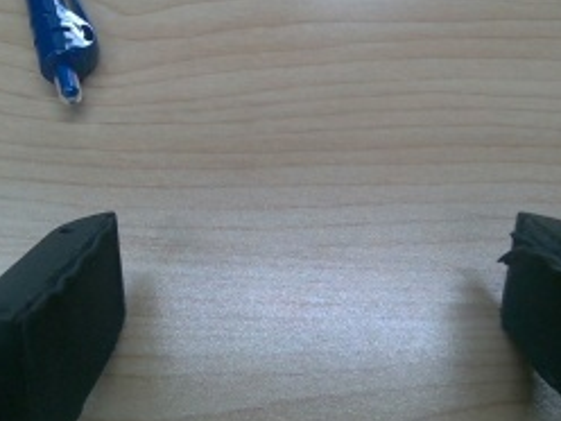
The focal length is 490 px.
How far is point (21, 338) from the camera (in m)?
0.059
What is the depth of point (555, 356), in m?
0.077
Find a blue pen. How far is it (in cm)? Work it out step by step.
Location: (66, 41)
Endpoints: (33, 25), (84, 14)
Span in the image = √((84 - 33)² + (25 - 14)²) = 52 px
Actual span ≈ 1.4 cm
Depth = focal length · actual span / span in the image = 490 · 1.4 / 52 = 13.2 cm
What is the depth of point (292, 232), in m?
0.113
